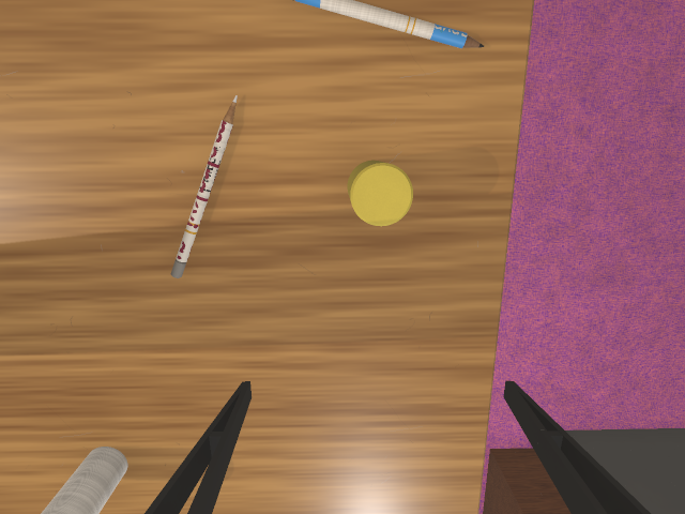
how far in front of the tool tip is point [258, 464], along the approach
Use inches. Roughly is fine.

5 inches

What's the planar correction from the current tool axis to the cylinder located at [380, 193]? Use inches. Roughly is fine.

0 inches right; 2 inches up

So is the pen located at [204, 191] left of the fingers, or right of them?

Left

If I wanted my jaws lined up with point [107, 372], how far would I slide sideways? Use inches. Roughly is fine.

8 inches left

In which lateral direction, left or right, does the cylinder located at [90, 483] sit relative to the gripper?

Left

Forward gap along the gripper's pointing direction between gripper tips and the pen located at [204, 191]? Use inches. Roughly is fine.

5 inches

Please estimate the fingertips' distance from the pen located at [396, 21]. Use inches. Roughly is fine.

8 inches

